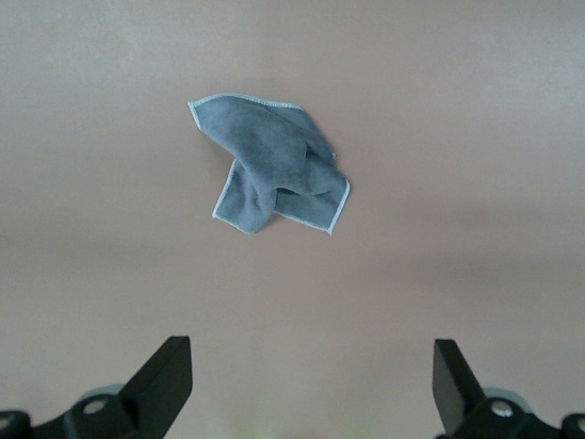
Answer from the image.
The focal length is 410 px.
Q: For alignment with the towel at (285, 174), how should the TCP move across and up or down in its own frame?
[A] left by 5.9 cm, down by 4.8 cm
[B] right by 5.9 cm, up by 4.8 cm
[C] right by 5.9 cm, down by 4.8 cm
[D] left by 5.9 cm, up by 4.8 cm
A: D
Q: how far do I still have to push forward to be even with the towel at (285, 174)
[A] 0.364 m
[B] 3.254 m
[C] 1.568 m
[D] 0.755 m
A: A
